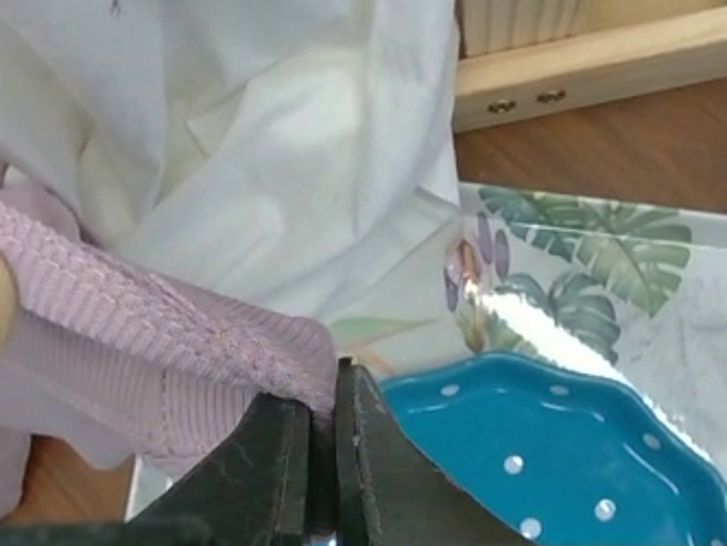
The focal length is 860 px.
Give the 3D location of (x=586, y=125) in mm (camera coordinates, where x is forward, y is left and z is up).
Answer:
(397, -102, 67)

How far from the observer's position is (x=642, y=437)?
353 millimetres

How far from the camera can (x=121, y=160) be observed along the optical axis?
30.6cm

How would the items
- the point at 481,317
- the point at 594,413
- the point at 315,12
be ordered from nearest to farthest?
1. the point at 315,12
2. the point at 594,413
3. the point at 481,317

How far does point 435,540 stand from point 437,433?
0.299 meters

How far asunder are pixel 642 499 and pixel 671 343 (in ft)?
0.222

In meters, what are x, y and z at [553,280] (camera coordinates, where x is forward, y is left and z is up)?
(0.384, -0.084, -0.003)

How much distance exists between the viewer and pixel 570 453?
36.2cm

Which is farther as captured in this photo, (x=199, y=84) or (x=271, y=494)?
(x=199, y=84)

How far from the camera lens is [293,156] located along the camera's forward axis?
34.9 centimetres

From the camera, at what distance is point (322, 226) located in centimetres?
34.9

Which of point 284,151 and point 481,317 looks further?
point 481,317

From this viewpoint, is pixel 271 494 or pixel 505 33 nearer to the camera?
pixel 271 494

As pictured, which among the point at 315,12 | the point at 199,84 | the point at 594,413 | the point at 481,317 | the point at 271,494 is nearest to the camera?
the point at 271,494

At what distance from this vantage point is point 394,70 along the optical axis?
0.305m

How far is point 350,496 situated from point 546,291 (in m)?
0.308

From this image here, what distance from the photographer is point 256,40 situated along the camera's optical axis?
0.314m

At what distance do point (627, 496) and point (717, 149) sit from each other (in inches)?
6.26

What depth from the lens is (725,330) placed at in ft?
1.224

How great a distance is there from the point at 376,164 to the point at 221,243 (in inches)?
3.14

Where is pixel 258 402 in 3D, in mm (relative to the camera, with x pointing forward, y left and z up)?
(120, 15, -18)

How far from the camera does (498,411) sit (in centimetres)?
36.7

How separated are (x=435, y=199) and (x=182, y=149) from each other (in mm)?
108
